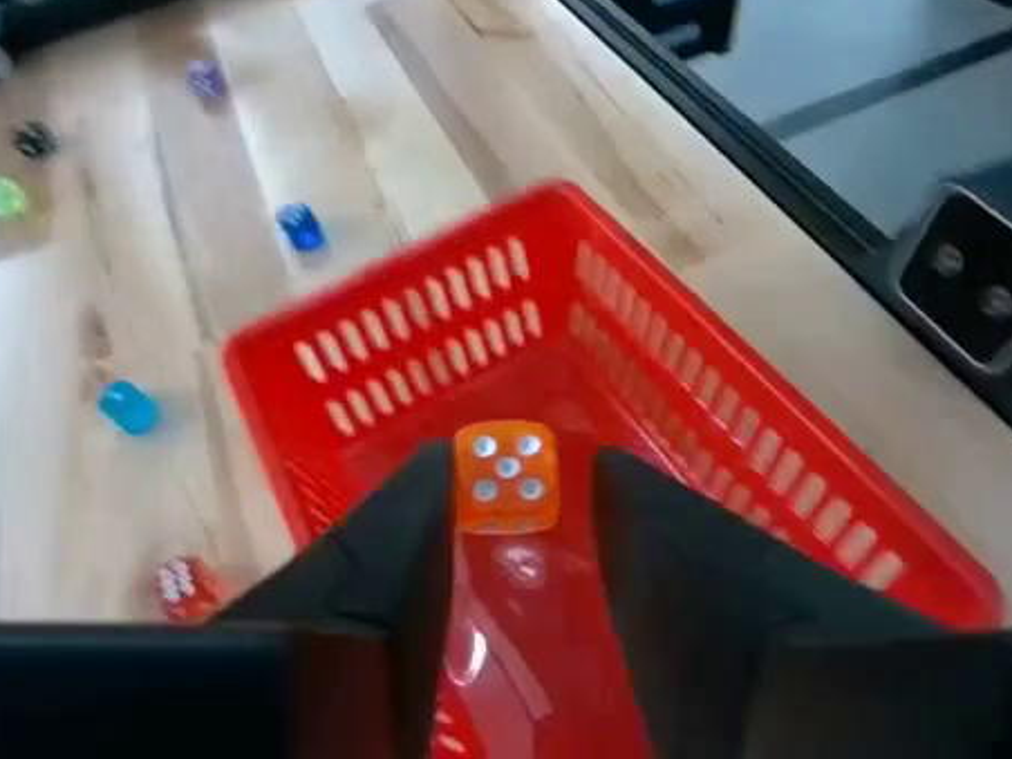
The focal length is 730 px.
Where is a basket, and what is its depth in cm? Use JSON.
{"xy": [527, 321], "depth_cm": 24.2}
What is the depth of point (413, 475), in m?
0.095
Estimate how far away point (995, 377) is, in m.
0.207
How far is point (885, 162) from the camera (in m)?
1.476
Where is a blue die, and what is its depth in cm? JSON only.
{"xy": [133, 410], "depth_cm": 25.4}
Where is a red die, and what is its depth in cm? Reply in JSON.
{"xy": [189, 592], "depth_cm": 20.7}
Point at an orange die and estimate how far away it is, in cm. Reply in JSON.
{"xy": [507, 455], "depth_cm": 10.4}
